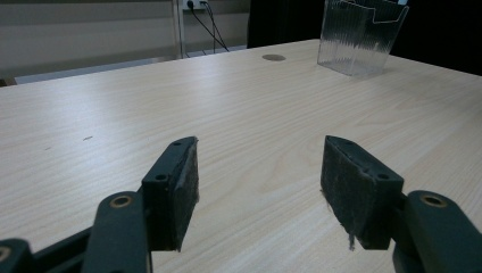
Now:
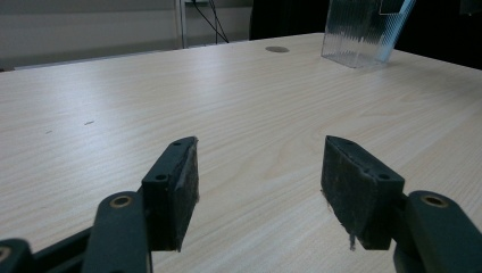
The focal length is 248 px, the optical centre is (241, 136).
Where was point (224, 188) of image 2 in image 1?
[221, 203]
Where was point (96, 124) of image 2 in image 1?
[95, 139]
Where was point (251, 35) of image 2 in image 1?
[249, 42]
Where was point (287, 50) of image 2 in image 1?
[283, 58]
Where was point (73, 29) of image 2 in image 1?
[72, 38]
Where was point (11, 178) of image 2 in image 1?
[12, 196]
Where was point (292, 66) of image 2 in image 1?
[289, 75]
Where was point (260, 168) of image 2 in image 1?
[257, 182]
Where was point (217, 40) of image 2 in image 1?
[215, 47]
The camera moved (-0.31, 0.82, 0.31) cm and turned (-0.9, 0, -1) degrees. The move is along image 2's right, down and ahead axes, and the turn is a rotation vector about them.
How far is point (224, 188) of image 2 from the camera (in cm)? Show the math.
Match in image 1: (221, 203)
Lens distortion: small
With the camera's turn undone = (221, 203) rotated by (0.9, 0, 1) degrees = (220, 198)
Shift in y = 198 - 188 = 10 px
Pixels from centre = 198 - 136 = 62 px
Depth = (focal length × move down - pixels from centre × move ahead) / shift = (248 × 0.82 - 62 × 0.31) / 10 = (203.36 - 19.22) / 10 = 184.14 / 10 = 18.4 cm
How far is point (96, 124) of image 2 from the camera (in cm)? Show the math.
Match in image 1: (95, 139)
Lens distortion: small
With the camera's turn undone = (95, 139) rotated by (0.9, 0, 1) degrees = (95, 133)
Shift in y = 133 - 124 = 9 px, too small to triangulate
Depth by eye ≈ 23.7 cm
